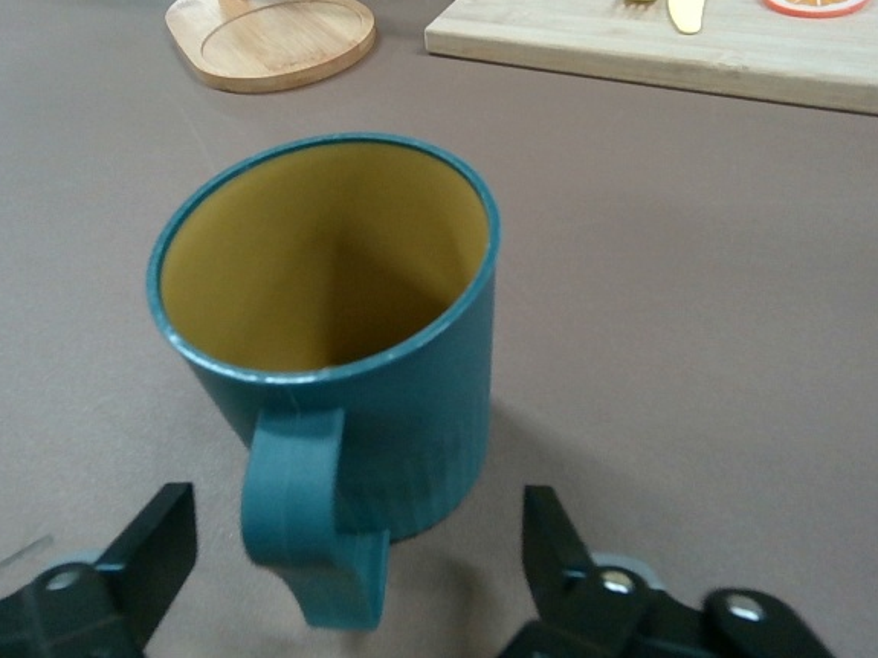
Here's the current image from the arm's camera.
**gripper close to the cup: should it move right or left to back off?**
Right.

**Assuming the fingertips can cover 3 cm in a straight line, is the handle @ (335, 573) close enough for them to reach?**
Nope.

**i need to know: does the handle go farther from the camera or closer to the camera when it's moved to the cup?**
Farther.

